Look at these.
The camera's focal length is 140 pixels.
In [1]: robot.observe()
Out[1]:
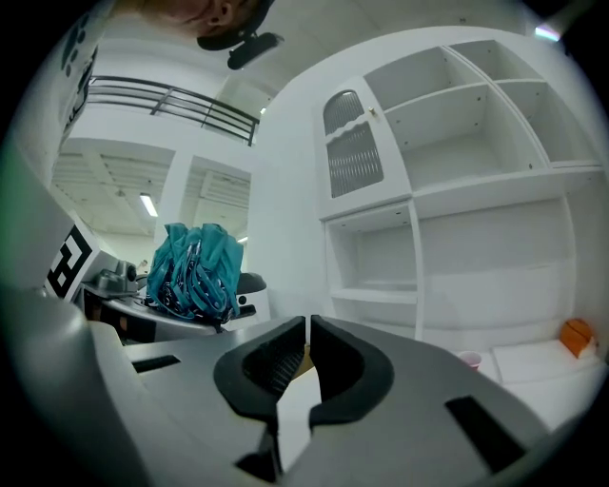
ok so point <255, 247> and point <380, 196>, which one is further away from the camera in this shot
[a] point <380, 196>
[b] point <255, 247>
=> b
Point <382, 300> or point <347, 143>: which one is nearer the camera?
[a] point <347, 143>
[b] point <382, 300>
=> b
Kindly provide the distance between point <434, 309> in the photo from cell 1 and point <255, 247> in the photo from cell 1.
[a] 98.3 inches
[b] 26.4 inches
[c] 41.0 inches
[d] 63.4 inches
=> d
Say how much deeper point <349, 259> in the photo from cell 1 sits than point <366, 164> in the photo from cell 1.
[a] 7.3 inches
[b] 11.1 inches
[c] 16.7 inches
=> a
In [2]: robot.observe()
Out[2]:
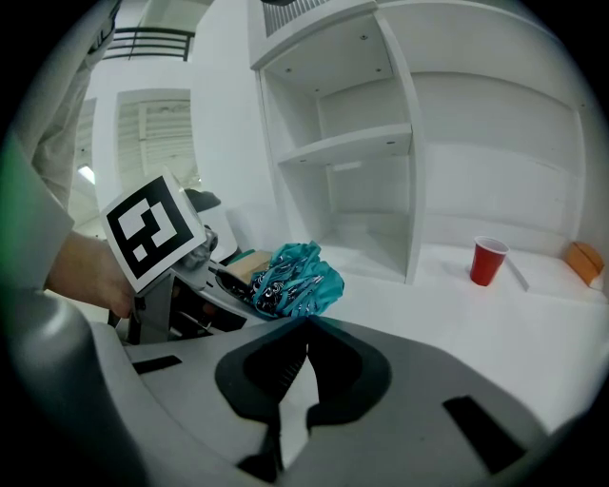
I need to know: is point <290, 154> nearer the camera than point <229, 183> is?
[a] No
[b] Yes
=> b
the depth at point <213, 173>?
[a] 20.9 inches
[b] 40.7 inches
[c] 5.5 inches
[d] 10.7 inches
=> b
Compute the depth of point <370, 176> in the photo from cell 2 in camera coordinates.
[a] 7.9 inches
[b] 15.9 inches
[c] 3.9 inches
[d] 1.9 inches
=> b
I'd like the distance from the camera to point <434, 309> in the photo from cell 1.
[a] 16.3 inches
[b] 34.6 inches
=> a
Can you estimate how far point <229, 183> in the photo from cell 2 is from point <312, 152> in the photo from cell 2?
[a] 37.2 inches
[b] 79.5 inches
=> a
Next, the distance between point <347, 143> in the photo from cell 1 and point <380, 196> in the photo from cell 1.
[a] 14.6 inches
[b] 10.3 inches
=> b
